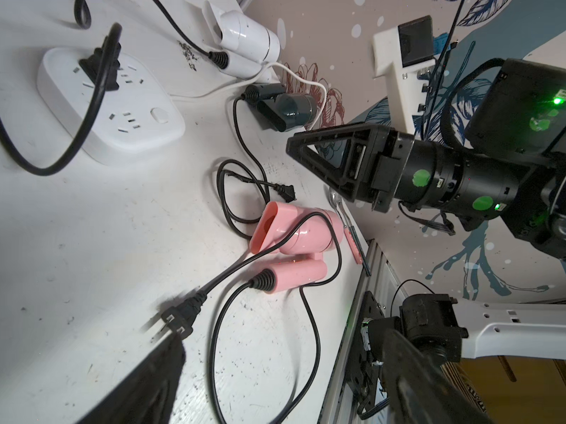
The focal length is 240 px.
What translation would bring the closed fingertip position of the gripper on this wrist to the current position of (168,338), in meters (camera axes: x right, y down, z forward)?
(-0.041, -0.005, -0.008)

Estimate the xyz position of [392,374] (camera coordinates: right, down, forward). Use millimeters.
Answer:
(40, 55, 88)

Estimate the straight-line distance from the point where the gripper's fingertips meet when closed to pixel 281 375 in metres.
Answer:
0.220

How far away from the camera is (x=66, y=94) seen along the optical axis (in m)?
0.181

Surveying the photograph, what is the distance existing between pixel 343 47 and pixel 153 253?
0.586 meters

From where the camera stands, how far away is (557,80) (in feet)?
0.524

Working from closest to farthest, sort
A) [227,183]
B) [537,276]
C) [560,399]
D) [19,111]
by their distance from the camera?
[19,111] → [227,183] → [537,276] → [560,399]

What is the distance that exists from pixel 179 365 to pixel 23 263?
0.145 meters

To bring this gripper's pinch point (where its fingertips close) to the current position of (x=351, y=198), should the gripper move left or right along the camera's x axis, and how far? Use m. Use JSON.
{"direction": "right", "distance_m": 0.064}

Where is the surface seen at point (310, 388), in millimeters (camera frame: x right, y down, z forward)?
(35, 207, 303)

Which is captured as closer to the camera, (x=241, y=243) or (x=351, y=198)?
(x=351, y=198)

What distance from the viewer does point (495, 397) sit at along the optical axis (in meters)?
0.697

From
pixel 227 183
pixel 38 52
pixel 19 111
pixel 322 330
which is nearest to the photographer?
pixel 19 111

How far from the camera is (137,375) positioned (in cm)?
7.2

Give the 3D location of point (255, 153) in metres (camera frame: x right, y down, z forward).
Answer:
(-0.045, -0.093, 0.400)

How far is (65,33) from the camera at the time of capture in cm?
22.7

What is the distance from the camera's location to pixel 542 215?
7.90 inches

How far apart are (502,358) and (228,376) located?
0.800m

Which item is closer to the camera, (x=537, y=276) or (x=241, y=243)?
(x=241, y=243)

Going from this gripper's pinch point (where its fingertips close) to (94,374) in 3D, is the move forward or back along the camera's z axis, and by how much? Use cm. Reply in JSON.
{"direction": "forward", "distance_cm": 6.5}

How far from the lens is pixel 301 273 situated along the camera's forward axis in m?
0.325

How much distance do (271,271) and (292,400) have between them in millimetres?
138

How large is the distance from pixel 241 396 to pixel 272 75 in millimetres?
579

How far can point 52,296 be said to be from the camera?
0.159 m

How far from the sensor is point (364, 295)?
0.500 meters

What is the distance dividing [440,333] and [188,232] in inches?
14.03
